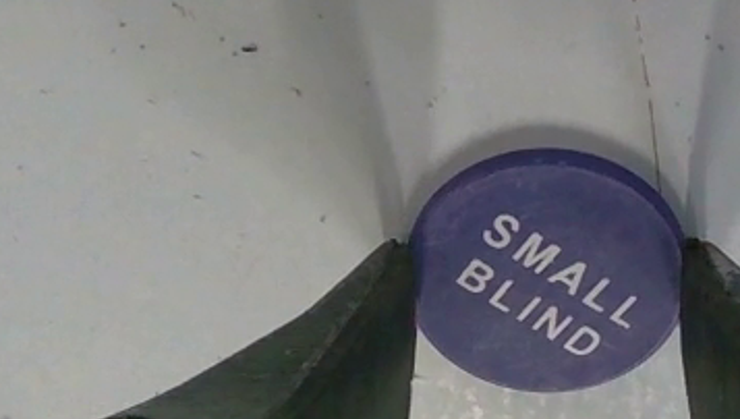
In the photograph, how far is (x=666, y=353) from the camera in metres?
0.154

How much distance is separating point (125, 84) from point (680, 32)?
85mm

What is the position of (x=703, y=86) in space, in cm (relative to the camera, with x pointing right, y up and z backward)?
(5.0, 1.8, -12.7)

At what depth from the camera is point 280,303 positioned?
6.42 inches

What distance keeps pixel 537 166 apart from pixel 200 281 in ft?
0.208

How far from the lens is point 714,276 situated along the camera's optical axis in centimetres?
11.8

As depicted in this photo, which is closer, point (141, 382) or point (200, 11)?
point (200, 11)

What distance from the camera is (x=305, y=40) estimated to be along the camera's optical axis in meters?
0.136

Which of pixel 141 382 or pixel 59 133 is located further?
pixel 141 382

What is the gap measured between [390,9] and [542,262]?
47mm

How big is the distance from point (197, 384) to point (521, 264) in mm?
64

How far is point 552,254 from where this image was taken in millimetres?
142

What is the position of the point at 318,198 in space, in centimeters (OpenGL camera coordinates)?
(-0.8, 0.2, -15.0)

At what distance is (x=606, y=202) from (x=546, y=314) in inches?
0.90

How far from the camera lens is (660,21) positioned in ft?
0.404

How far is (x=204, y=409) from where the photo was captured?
85mm

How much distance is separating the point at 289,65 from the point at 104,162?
0.120ft

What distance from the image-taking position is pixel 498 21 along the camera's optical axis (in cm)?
12.8

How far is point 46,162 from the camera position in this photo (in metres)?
0.156

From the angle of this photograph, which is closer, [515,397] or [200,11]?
[200,11]

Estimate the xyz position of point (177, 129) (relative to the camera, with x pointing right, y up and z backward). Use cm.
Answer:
(-2.9, 1.3, -14.8)
